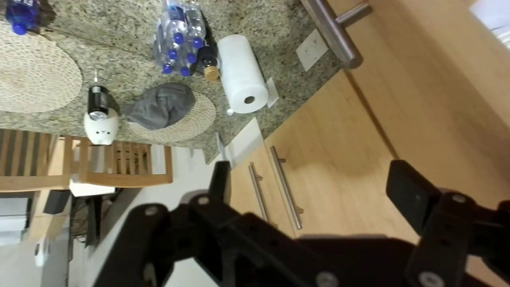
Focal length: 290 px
<question>How far should the paper towel roll at (243,83) move left/right, up/down and forward/back, in the camera's frame, to reach where the handle at (273,148) is?
[a] left: 8.8 cm, down: 22.7 cm, back: 30.9 cm
[b] left: 8.8 cm, up: 22.7 cm, back: 30.9 cm
[c] right: 8.8 cm, down: 22.7 cm, back: 30.9 cm
[d] right: 8.8 cm, up: 22.7 cm, back: 30.9 cm</question>
<answer>c</answer>
<question>is the paper towel roll less than 37 cm across
[a] No
[b] Yes</question>
<answer>b</answer>
